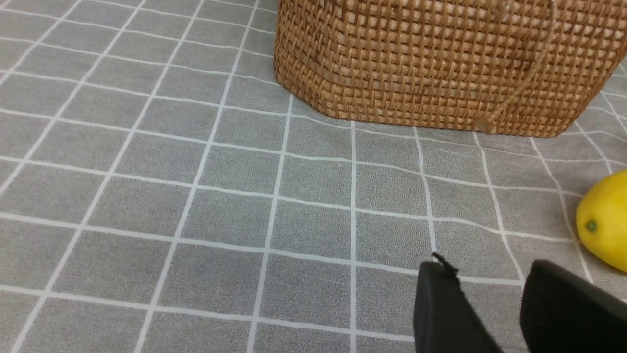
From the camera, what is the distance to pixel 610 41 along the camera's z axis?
0.30 meters

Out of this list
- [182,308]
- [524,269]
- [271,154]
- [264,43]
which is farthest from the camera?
[264,43]

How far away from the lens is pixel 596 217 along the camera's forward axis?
25.2cm

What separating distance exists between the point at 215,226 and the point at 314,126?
113 millimetres

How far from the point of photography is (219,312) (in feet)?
0.69

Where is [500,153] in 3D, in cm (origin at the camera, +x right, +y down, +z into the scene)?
(13.8, -2.1, 33.3)

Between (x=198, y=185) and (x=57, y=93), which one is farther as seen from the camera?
(x=57, y=93)

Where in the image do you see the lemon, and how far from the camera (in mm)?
[605, 221], 247 mm

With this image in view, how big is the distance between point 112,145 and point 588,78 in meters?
0.33

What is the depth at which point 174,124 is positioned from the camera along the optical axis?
29.9cm

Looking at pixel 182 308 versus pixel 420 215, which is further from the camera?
pixel 420 215

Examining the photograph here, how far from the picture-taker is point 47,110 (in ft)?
0.94

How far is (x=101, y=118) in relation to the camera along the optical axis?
29.1cm

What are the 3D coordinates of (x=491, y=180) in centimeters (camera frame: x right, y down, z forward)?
(12.2, -0.1, 30.9)

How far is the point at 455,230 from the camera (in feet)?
0.89

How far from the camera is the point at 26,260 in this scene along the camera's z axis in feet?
0.70

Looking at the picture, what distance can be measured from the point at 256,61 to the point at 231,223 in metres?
0.17

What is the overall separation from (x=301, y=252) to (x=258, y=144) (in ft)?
0.30
